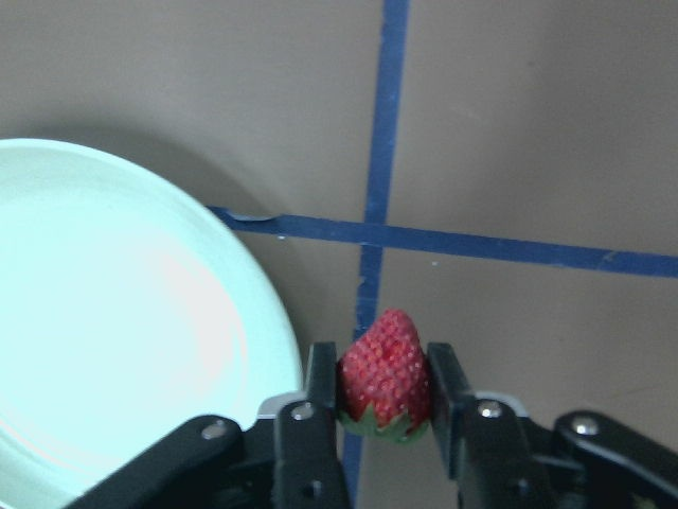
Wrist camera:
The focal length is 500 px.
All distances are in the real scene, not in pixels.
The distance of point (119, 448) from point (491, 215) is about 22 cm.
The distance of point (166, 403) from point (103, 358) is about 4 cm.
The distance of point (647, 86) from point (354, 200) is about 12 cm.
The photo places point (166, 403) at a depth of 24 cm.
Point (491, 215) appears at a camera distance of 21 cm.
